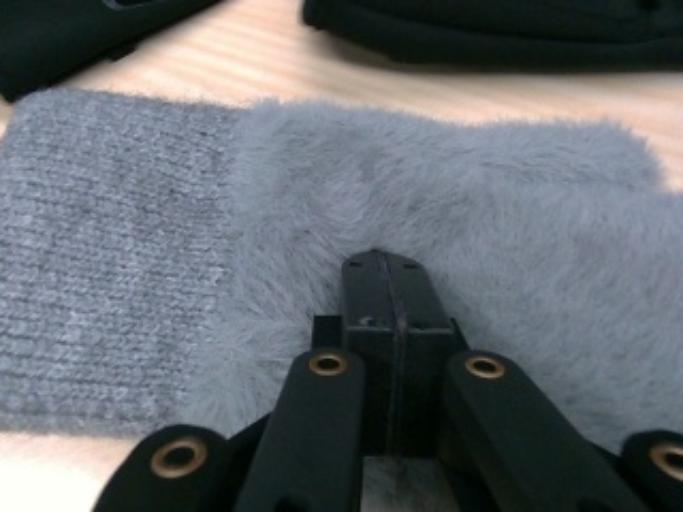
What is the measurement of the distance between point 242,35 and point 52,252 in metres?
0.108

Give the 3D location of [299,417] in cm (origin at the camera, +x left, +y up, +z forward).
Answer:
(0.6, -2.1, 6.1)

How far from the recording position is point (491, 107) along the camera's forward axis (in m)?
0.153

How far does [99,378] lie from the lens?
0.293 ft

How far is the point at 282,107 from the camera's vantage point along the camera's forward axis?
0.416 ft

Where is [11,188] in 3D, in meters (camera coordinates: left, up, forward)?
(0.087, 0.018, 0.119)

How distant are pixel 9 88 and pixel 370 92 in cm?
11.5

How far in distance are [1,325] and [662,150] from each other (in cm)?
19.2

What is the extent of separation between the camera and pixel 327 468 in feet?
0.173

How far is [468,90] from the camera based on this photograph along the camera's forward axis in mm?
156

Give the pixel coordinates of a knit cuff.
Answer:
[73,278]

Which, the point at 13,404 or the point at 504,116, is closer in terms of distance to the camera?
the point at 13,404

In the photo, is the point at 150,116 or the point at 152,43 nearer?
the point at 150,116

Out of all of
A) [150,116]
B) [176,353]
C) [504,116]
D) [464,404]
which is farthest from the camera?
[504,116]

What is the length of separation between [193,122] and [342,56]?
0.222ft

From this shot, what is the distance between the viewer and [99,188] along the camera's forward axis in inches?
4.08

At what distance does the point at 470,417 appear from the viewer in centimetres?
6.3

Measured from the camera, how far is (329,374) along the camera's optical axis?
71mm
